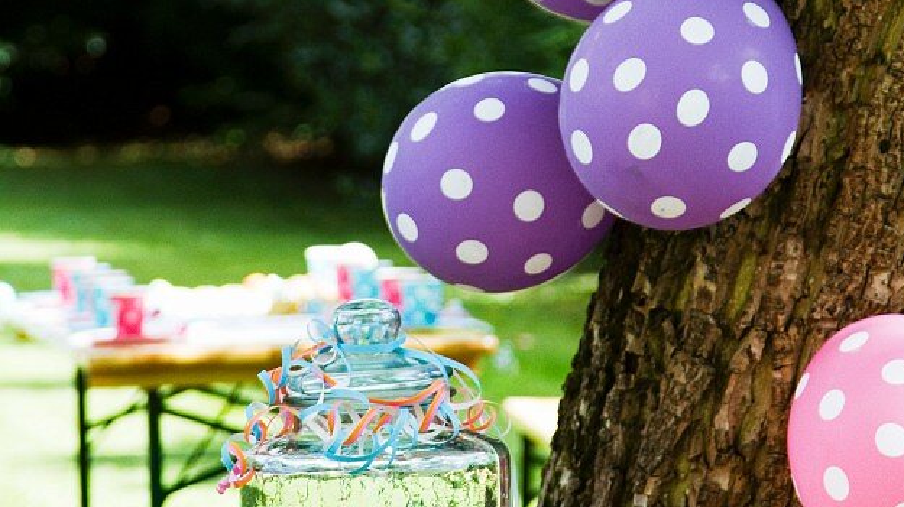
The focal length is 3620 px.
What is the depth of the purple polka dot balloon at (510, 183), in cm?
378.1
